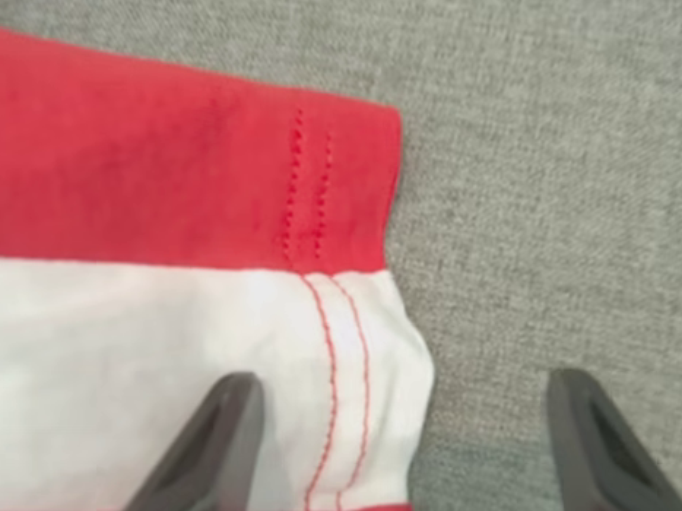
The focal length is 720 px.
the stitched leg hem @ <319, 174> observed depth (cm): 12.2
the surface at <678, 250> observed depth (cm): 12.2
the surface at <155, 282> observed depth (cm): 11.6
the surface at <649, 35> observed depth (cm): 13.4
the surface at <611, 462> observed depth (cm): 8.3
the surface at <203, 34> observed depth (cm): 14.6
